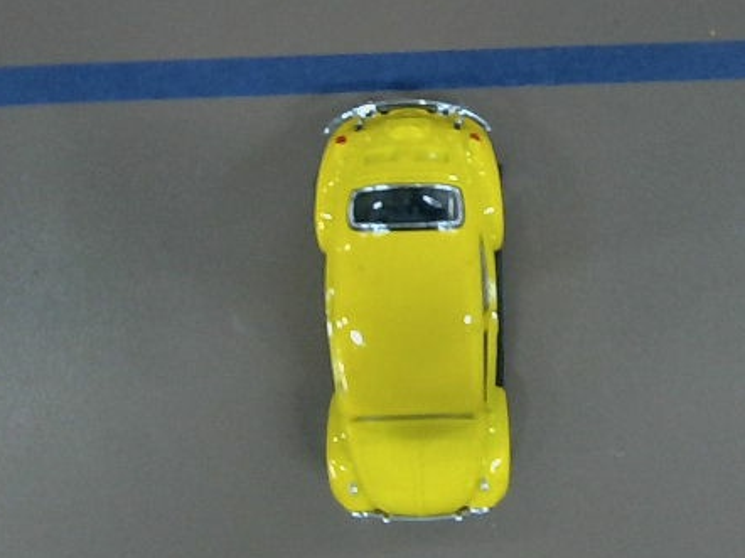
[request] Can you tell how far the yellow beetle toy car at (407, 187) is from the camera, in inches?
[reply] 7.1 inches
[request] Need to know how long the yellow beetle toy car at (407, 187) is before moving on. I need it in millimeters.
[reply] 102 millimeters
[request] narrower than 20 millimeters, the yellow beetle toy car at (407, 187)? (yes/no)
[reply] No
